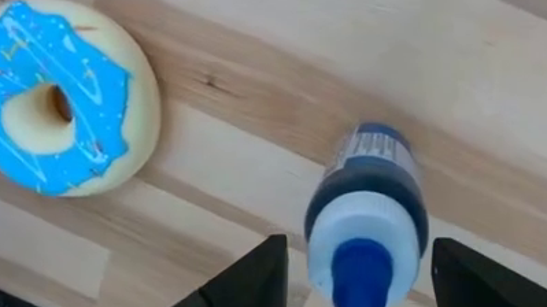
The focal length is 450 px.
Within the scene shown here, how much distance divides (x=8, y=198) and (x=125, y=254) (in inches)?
2.60

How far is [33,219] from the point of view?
9.46 inches

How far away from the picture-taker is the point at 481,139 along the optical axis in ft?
0.581

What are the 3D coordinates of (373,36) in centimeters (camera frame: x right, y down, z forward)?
(4.0, -4.7, 17.8)

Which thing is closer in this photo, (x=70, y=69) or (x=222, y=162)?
(x=70, y=69)

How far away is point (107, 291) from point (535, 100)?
0.226 meters

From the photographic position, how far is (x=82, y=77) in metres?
0.181

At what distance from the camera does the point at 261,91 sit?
7.65 inches

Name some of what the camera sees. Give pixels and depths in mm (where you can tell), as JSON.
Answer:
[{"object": "small blue bottle", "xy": [363, 210]}, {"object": "blue-iced donut", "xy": [55, 97], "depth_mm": 203}]

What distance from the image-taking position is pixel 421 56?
17.5 cm

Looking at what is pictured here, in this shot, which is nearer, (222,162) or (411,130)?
(411,130)

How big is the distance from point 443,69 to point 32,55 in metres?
0.160

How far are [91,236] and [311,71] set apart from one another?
0.141 metres

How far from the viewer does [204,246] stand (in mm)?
221

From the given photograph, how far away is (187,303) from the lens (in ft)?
0.236

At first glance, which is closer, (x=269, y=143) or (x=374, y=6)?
(x=374, y=6)

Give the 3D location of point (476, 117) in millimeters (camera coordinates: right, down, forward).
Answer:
(83, -15, 176)

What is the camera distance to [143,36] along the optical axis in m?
0.201
